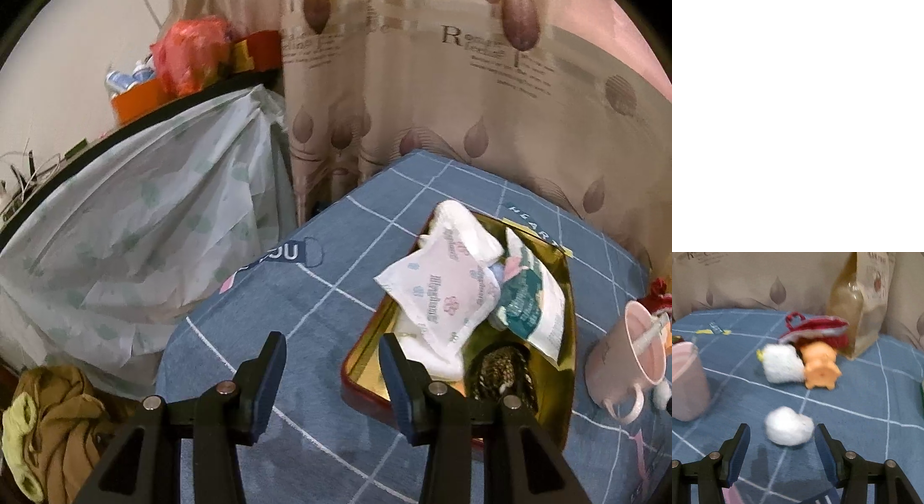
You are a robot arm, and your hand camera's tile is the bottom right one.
Depth-wise, which is further back, the fluffy white cotton ball seen at (788, 430) or the red knitted pouch seen at (818, 331)? Use a full sentence.
=> Of the fluffy white cotton ball seen at (788, 430) and the red knitted pouch seen at (818, 331), the one farther from the camera is the red knitted pouch.
How wide is the fluffy white cotton ball seen at (788, 430) where the fingers would close on it? (Unit: centimetres) Use a full sentence.
=> The width of the fluffy white cotton ball seen at (788, 430) is 5.1 cm.
Q: distance between the white plush toy seen at (782, 365) and the orange plush toy seen at (820, 368)? (Unit: centimetres) Use a full sentence.
=> The distance separating the white plush toy seen at (782, 365) and the orange plush toy seen at (820, 368) is roughly 4.8 cm.
